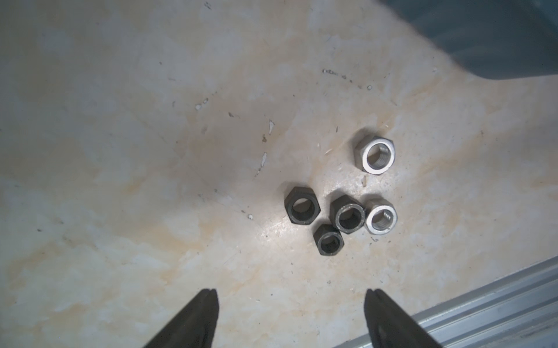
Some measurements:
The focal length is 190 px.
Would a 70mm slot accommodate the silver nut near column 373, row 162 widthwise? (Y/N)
Y
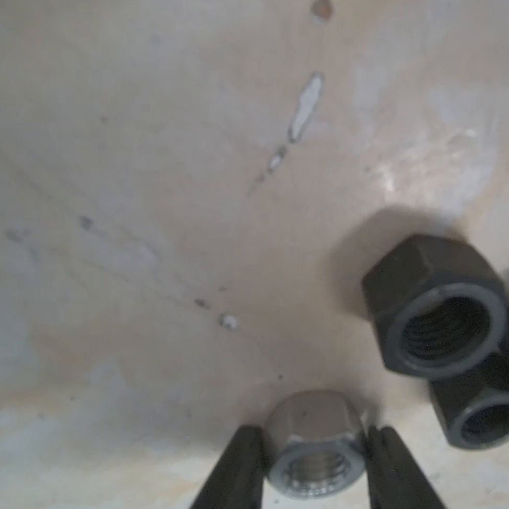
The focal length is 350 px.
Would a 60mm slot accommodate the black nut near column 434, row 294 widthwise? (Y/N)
Y
